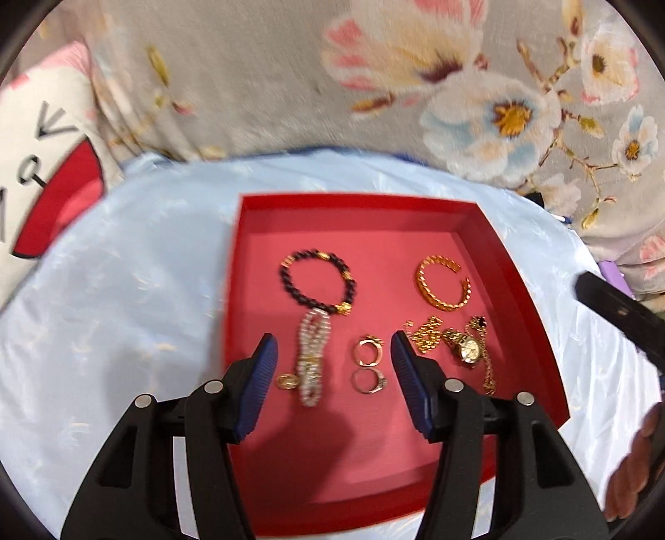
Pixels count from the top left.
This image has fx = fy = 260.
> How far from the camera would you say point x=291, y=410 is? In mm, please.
153 millimeters.
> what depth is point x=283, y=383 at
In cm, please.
16.1 centimeters.
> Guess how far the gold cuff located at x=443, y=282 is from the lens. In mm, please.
232 millimeters.
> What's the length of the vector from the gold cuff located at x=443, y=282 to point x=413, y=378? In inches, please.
6.7 inches.
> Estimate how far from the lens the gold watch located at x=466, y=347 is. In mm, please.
181 millimeters.
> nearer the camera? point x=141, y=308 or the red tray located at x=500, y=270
Point x=141, y=308.
